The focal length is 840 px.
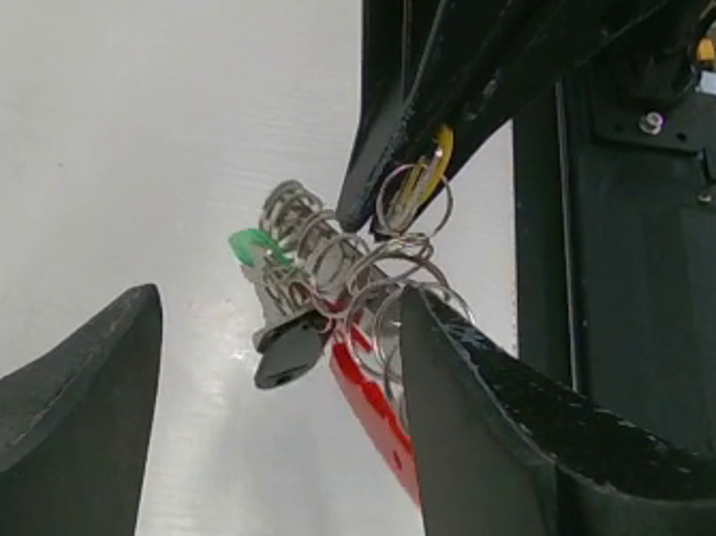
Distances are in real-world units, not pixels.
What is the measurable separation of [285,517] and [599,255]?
22.6cm

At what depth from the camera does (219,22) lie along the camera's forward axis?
0.509 metres

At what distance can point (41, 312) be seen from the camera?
1.350ft

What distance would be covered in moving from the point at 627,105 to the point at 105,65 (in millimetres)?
319

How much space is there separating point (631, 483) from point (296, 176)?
412 millimetres

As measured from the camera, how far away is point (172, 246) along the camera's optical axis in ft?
1.443

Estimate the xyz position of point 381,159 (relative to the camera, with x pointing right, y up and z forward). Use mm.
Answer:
(5, 27, 204)

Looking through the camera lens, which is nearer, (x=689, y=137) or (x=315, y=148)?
(x=315, y=148)

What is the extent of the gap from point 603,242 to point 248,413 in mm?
223

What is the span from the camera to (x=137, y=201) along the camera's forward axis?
0.447 m

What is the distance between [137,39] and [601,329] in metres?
0.315

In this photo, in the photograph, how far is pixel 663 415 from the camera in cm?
44.6

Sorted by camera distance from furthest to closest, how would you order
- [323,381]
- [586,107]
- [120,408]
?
1. [586,107]
2. [323,381]
3. [120,408]

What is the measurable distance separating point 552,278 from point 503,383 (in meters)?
0.386

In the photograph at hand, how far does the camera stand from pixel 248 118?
482 millimetres

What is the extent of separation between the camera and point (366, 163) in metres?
0.212

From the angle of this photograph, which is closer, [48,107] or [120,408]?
[120,408]

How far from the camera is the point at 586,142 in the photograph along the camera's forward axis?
0.513m

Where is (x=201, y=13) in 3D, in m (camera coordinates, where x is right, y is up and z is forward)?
(-0.097, 0.159, 0.509)

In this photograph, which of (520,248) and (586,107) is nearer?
(520,248)

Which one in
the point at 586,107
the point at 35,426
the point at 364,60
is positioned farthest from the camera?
the point at 586,107

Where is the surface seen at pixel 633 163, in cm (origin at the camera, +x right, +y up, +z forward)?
(16.4, 6.3, 51.2)

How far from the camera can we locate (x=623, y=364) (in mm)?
455
